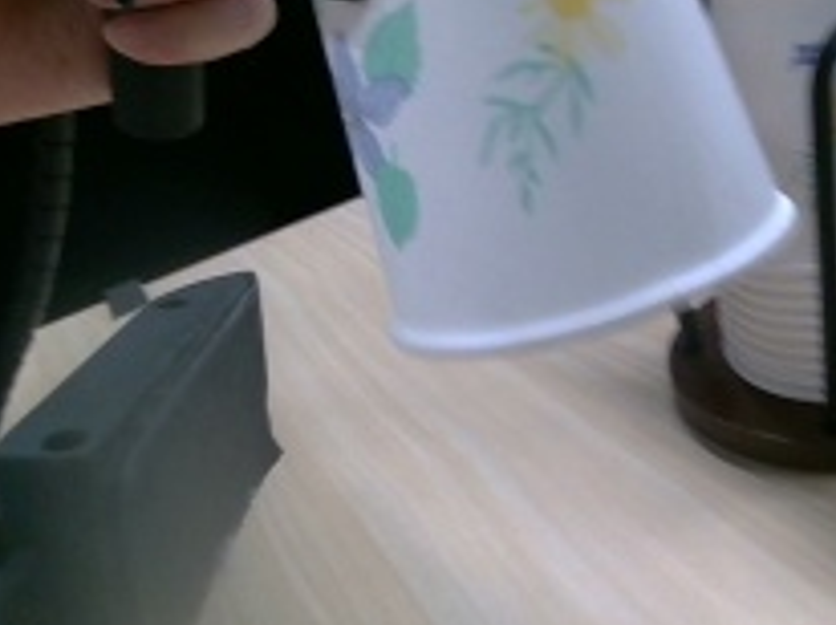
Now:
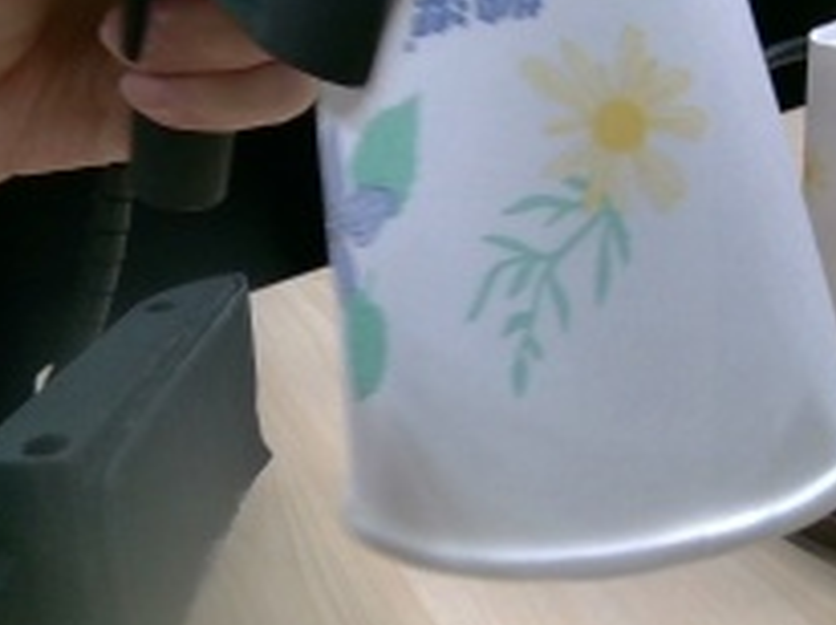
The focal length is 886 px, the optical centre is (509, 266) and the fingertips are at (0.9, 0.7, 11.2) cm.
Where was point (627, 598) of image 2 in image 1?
[563, 520]
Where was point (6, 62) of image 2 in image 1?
out of view
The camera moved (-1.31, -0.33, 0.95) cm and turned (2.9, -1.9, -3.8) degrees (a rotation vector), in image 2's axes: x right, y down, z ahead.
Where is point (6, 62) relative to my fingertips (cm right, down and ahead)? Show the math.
Same point in image 1: out of view, so can't triangulate
Depth by eye: about 20.9 cm
Right of the camera = (x - centre x) * depth / focal length = (6 - 509) * 20.9 / 886 = -11.9 cm
Down from the camera = (y - centre y) * depth / focal length = (62 - 266) * 20.9 / 886 = -4.8 cm
From the fingertips = (right, down, depth) - fingertips = (-11.9, -4.8, 20.9) - (0.9, 0.7, 11.2) = (-12.8, -5.5, 9.7) cm
Would closing now pinch that exact spot? no
